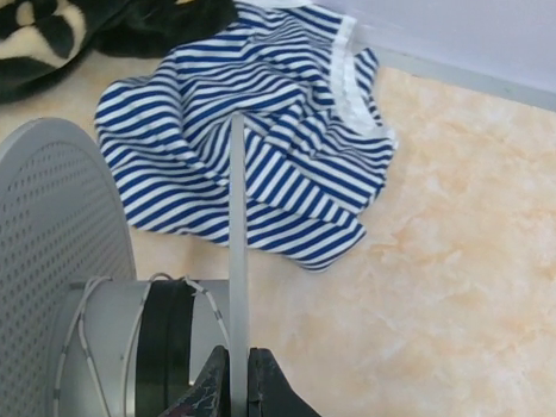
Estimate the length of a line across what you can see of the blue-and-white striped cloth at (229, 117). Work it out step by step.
Actual size ≈ 22.9 cm
Edges: (108, 88), (392, 156)
Size in pixels = √((392 − 108)² + (156 − 88)²) = 292 px
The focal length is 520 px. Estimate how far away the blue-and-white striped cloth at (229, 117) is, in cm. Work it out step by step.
Depth = focal length × actual size ÷ size in pixels = 520 × 22.9 ÷ 292 = 40.8 cm
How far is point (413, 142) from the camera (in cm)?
45.2
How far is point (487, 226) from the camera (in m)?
0.439
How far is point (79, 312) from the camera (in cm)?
16.9
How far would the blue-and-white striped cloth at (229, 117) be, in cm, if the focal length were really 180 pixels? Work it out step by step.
Depth = focal length × actual size ÷ size in pixels = 180 × 22.9 ÷ 292 = 14.1 cm
